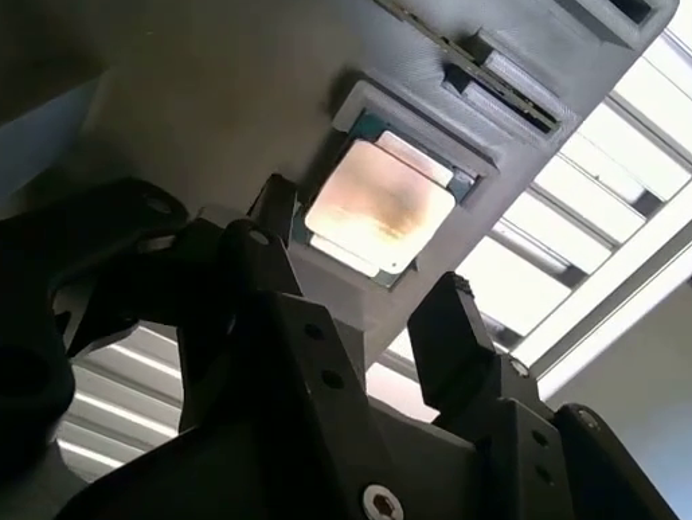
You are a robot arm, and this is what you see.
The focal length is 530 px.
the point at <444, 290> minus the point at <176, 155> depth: -0.041m
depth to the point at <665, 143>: 0.195m
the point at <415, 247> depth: 0.192m
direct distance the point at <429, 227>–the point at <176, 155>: 0.092m
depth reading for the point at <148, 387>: 0.254m
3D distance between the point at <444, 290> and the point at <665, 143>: 0.116m
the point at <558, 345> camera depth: 0.244m
